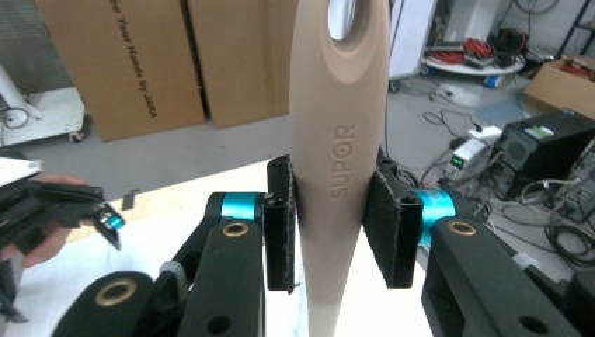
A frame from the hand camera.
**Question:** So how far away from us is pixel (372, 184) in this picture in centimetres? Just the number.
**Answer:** 9.5

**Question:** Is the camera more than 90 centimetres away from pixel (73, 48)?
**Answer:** yes

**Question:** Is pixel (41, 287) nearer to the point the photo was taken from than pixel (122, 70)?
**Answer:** yes

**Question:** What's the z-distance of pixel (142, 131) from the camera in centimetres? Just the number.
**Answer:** 182.4

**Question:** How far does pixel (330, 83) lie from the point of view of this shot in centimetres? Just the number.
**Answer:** 7.3

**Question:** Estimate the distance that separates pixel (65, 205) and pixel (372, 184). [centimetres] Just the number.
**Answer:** 34.0

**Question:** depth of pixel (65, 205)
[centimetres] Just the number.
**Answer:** 31.0

